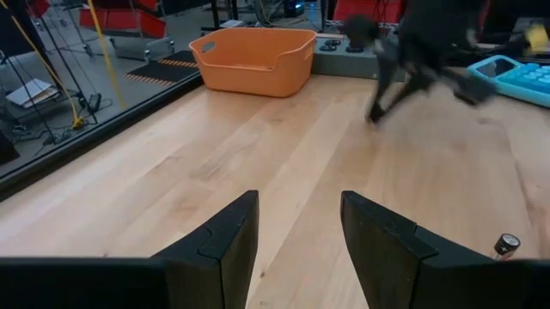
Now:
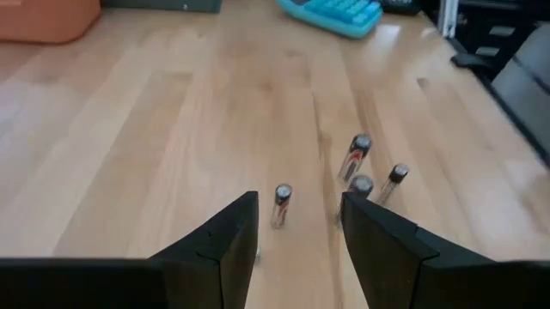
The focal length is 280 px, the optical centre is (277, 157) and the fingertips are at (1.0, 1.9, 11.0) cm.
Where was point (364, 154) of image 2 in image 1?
out of view
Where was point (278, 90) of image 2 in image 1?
[472, 152]
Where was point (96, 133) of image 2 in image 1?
[309, 163]
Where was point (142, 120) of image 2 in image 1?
[344, 159]
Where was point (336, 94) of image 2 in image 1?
[545, 165]
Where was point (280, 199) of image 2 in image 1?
[505, 248]
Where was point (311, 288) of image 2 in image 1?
out of view
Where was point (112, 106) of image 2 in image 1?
[320, 145]
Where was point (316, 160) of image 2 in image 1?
[527, 227]
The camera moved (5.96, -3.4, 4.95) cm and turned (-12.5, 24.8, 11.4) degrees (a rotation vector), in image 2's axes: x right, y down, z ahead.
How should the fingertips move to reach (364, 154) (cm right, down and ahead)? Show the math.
In image 1: out of view, so can't triangulate
Depth ≈ 20.8 cm
Right of the camera = (x - centre x) * depth / focal length = (364 - 277) * 20.8 / 280 = 6.5 cm
Down from the camera = (y - centre y) * depth / focal length = (154 - 157) * 20.8 / 280 = -0.2 cm
Offset = (right, down, depth) - fingertips = (6.5, -0.2, 20.8) - (1.0, 1.9, 11.0) = (5.5, -2.1, 9.8) cm
Is that point where the fingertips would close? no
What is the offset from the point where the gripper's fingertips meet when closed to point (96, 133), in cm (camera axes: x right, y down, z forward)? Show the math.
In image 1: (309, 163)
Lens distortion: small
With the camera's turn undone = (309, 163) rotated by (12.5, -24.8, -11.4) degrees = (178, 105)
Parallax in x = 178 - 96 = 82 px
Pixels from centre = 178 - 277 = -99 px
Depth = (focal length * move right - pixels from centre * move ahead) / parallax = (280 * 5.96 - (-99) * 4.95) / 82 = (1668.8 - (-490.05)) / 82 = 2158.85 / 82 = 26.3 cm
Right of the camera ≈ -17.2 cm
Down from the camera ≈ -2.3 cm
Offset = (right, down, depth) - fingertips = (-17.2, -2.3, 26.3) - (1.0, 1.9, 11.0) = (-18.2, -4.2, 15.3) cm
Is that point where the fingertips would close? no
